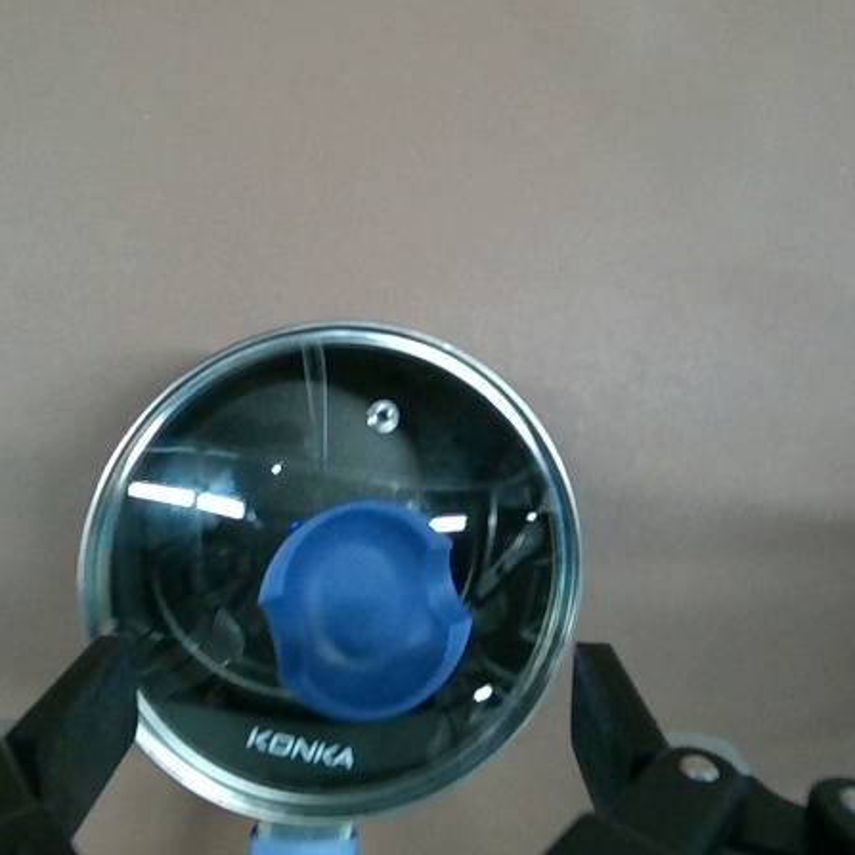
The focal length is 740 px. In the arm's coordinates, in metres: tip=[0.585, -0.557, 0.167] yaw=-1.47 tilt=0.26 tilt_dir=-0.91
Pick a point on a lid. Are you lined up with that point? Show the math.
Lid: pixel (329, 544)
Where the gripper would land: (332, 636)
Offset right in the image ~ 0.000 m
Offset up in the image ~ 0.025 m
Image right, in the arm's axes = (cos(yaw), sin(yaw)) = (cos(-1.47), sin(-1.47)) = (0.101, -0.995)
Image up, in the arm's axes = (-sin(yaw), cos(yaw)) = (0.995, 0.101)
Move = offset right * image right + offset up * image up = 0.000 * (0.101, -0.995) + 0.025 * (0.995, 0.101) = (0.025, 0.003) m
New position = tip + move = (0.585, -0.557) + (0.025, 0.003) = (0.610, -0.554) m
Distance to move = sqrt(0.025**2 + 0.003**2) = 0.025 m
Lined up (within 0.02 m)? 0.025 >= 0.02, so no
